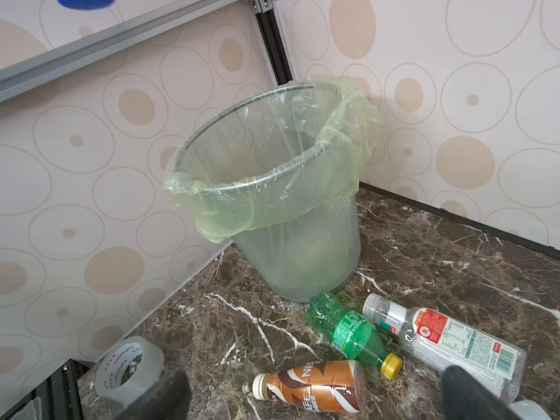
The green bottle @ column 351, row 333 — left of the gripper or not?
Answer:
No.
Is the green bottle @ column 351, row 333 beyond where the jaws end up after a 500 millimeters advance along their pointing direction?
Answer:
No.
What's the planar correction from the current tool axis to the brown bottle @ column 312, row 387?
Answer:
To center the brown bottle @ column 312, row 387 on the tool axis, the gripper moves 0.3 centimeters left and 23.6 centimeters down.
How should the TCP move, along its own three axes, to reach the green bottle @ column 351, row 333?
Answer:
Move 5.1 centimeters right, 20.1 centimeters down and 21.5 centimeters forward.
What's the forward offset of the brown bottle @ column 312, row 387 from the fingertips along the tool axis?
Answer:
It's 16.1 centimeters.
